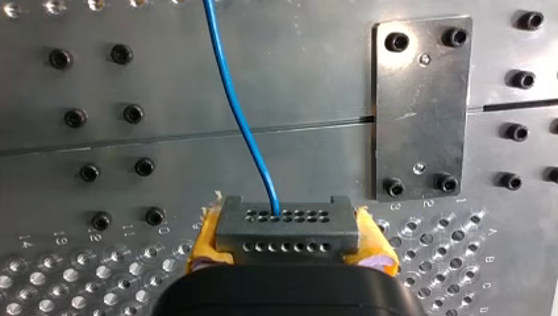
* **the bolted metal plate @ column 423, row 69 measured length (cm):** 9.8
* **breadth of the bolted metal plate @ column 423, row 69 (cm):** 4.9
